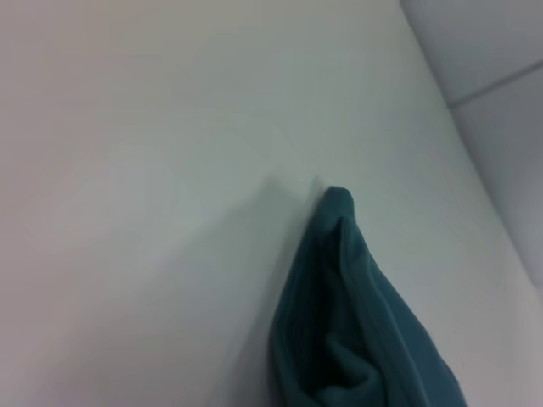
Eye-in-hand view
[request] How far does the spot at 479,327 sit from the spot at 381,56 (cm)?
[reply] approximately 32.3 cm
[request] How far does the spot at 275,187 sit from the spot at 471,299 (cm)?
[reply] approximately 34.3 cm
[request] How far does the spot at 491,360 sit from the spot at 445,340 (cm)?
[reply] approximately 12.5 cm
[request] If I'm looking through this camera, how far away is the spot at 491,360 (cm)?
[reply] approximately 51.5 cm
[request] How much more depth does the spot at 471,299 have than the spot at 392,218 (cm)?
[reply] approximately 11.1 cm
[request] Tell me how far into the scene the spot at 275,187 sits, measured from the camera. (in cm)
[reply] approximately 28.8 cm
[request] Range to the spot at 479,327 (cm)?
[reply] approximately 52.4 cm
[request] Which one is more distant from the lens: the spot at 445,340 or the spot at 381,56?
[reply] the spot at 381,56
